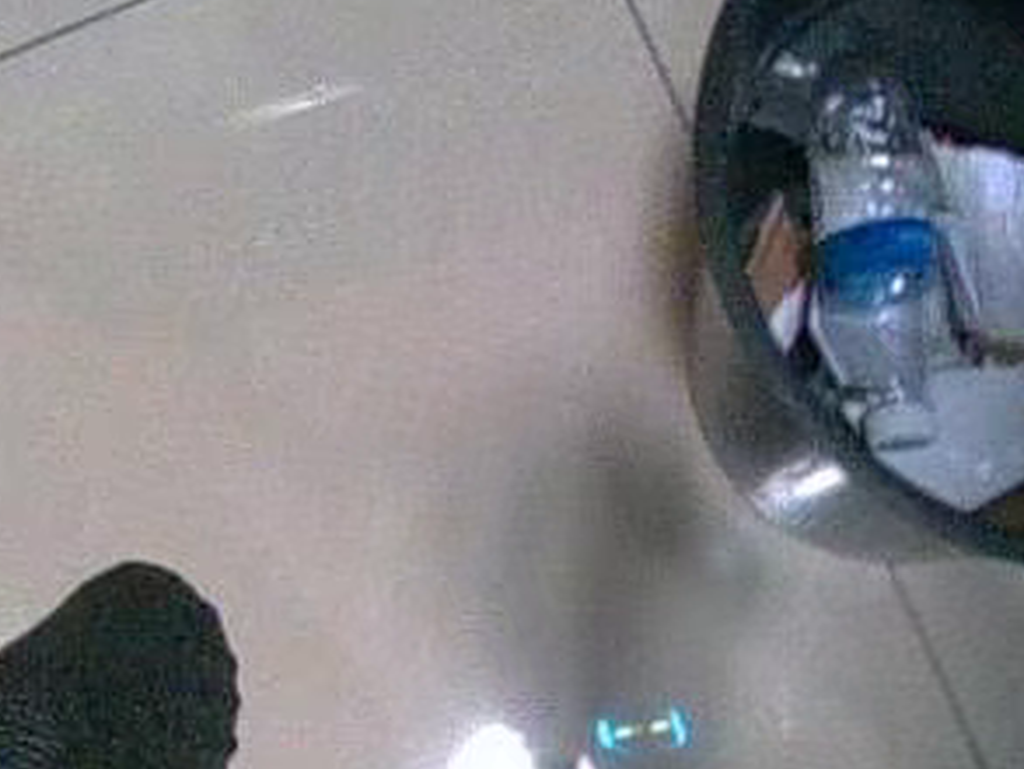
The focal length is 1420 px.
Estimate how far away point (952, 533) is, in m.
0.423
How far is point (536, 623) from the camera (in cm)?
65.3
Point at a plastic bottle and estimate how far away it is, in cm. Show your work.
Pixel: (882, 295)
Opposite edges: (853, 59), (902, 448)
Span in the image = sqrt((902 - 853)^2 + (448 - 59)^2) = 392 px
Real span ≈ 15.8 cm
Distance = focal length * real span / span in the image = 1420 * 15.8 / 392 = 57.2 cm
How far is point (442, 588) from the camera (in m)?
0.654
